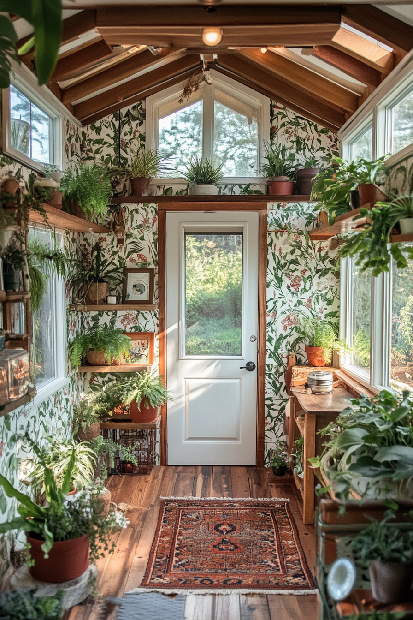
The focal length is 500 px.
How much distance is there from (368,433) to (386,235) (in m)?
0.87

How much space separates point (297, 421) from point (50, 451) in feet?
5.65

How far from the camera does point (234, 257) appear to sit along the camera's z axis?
4.36 metres

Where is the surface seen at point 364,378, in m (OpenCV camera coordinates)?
(1.09, 0.47, 3.48)

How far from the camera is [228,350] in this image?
4.38 meters

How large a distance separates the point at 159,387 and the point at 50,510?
68.9 inches

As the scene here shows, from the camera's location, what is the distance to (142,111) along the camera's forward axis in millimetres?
4355

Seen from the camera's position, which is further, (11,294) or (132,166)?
(132,166)

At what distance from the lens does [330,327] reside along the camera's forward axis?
4191mm

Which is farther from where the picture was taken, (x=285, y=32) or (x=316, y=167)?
(x=316, y=167)

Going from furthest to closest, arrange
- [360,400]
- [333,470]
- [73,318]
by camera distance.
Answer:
[73,318] > [360,400] > [333,470]

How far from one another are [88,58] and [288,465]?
11.1ft

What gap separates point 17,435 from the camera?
2797 millimetres

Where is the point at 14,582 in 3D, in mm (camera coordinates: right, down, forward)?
(-932, 1323, 2449)

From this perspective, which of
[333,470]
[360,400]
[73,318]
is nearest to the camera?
[333,470]

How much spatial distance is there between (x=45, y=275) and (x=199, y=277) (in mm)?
1599

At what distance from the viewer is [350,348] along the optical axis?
400cm

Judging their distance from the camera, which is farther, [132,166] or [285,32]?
[132,166]

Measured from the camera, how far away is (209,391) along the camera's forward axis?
4398 mm

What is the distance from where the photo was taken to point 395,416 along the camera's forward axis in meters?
2.19

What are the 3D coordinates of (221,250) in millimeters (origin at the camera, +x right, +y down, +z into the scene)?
(130, -512, 4363)

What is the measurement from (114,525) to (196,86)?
351cm

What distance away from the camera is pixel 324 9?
8.86 feet
